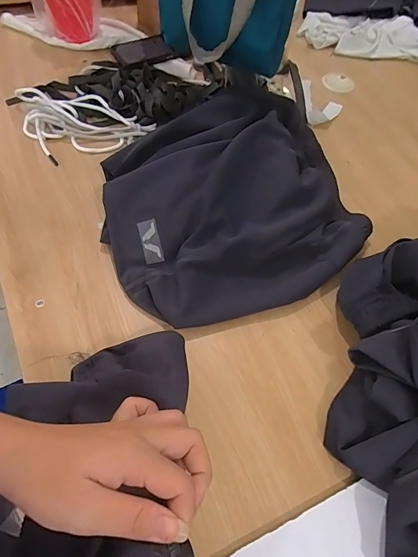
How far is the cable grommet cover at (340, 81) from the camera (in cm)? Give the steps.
Opposite edges: (321, 78), (354, 88)
Real size ≈ 7.0 cm
Size in the image = √((354 - 321)² + (88 - 78)²) = 34 px
Focal length ≈ 360 px
Depth = focal length × real size / size in the image = 360 × 7.0 / 34 = 74.1 cm
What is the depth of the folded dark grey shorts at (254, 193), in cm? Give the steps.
Opposite edges: (117, 278), (325, 155)
Real size ≈ 33.7 cm
Size in the image = √((325 - 117)² + (278 - 155)²) = 242 px
Depth = focal length × real size / size in the image = 360 × 33.7 / 242 = 50.1 cm
